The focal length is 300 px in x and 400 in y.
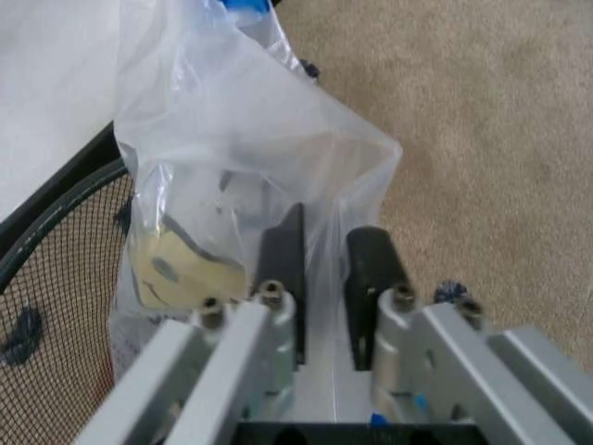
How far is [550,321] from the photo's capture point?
42.2 cm

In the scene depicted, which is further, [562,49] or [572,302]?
[562,49]

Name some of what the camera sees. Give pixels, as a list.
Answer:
- round black mesh trash bin (56, 307)

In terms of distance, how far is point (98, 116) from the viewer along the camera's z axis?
44.0 cm

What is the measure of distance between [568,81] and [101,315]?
2.766 feet

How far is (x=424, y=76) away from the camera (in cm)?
56.4

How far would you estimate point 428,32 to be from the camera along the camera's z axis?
0.599m

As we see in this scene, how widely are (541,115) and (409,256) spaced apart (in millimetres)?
333

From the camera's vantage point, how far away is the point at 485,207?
47.5 cm

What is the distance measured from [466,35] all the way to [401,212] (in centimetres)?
34.3

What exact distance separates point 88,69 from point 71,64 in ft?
0.069

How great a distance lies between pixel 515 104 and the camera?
21.19 inches

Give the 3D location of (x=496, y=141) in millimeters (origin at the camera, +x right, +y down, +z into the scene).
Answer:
(345, -107, 513)

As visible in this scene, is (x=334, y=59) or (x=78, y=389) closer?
(x=78, y=389)

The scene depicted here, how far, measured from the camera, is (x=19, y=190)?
403mm

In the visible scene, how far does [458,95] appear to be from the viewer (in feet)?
1.796

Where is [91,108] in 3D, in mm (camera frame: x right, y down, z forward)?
(-290, -123, 425)

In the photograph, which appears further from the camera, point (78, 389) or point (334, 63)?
point (334, 63)
